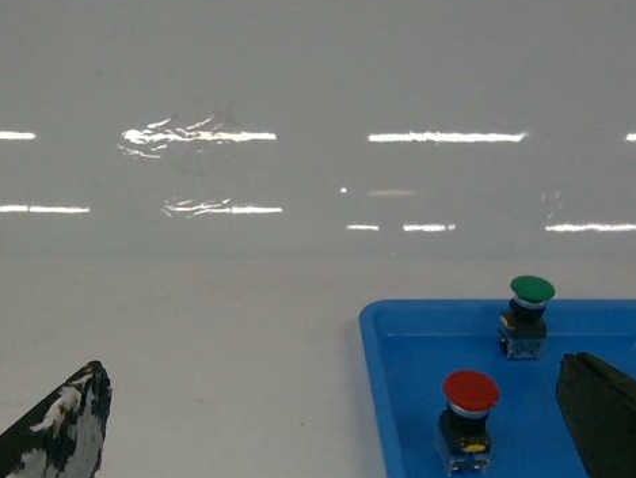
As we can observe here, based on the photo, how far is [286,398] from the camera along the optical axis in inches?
18.61

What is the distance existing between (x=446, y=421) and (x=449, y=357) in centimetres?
12.9

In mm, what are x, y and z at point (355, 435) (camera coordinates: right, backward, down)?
(29, -437, 157)

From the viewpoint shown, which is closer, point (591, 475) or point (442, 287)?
point (591, 475)

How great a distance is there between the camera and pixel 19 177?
2.229 ft

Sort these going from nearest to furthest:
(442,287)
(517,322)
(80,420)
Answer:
(80,420)
(517,322)
(442,287)

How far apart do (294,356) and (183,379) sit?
106 mm

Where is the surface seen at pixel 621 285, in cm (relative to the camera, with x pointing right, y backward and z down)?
(35.3, -65.6, 5.5)

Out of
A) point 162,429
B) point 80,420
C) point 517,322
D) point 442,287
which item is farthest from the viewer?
point 442,287

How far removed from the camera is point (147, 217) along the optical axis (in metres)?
0.692

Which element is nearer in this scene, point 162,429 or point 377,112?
point 162,429

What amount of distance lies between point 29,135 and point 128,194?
0.144 m

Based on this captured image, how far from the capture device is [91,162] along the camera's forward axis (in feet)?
2.243

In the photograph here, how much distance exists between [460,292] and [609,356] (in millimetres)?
161

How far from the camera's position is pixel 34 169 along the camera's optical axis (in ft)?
2.230

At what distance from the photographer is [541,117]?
705 millimetres

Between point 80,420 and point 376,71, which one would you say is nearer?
point 80,420

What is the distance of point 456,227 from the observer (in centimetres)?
71.0

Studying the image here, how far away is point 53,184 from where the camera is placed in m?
0.683

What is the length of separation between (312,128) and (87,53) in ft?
0.965

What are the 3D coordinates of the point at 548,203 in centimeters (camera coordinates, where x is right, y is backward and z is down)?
(29.2, -71.5, -4.6)

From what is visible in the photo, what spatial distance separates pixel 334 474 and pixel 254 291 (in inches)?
10.62

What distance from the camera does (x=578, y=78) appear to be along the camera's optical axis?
702 millimetres
